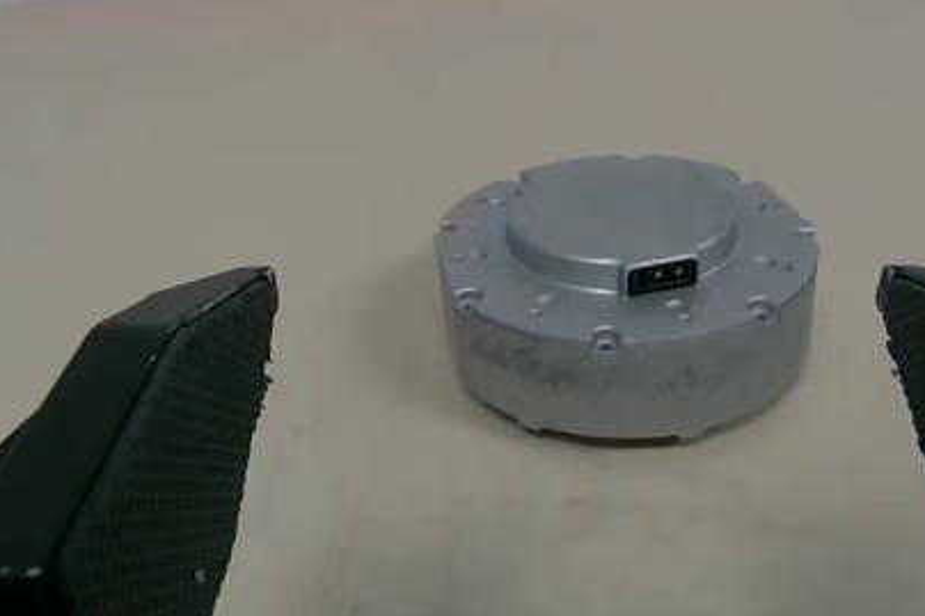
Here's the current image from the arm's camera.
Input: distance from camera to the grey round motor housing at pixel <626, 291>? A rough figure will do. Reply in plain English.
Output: The grey round motor housing at pixel <626, 291> appears at a camera distance of 19 cm.
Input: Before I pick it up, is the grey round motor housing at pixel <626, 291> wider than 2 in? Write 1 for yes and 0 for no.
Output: 1
